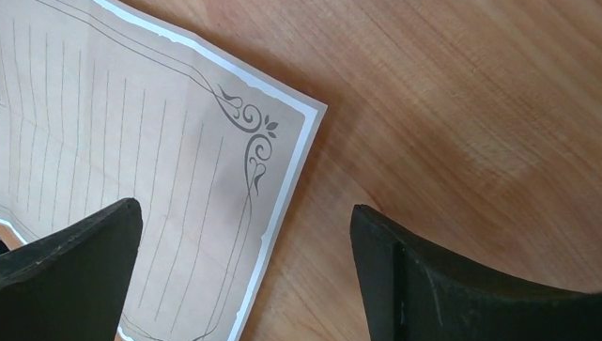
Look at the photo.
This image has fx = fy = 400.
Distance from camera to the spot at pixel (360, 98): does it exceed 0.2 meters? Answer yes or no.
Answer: no
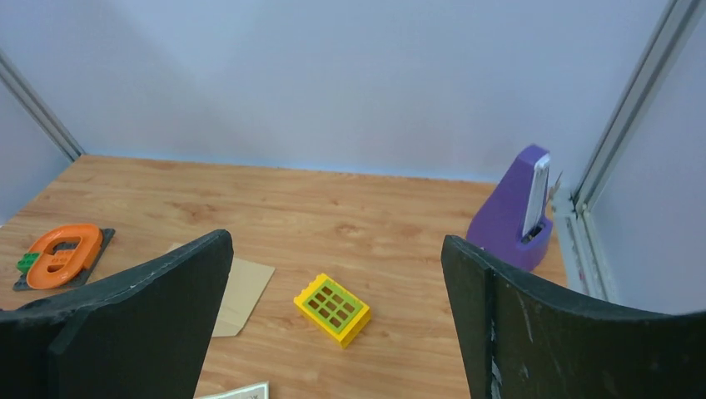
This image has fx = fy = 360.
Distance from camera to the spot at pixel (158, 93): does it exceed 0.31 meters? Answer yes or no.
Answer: yes
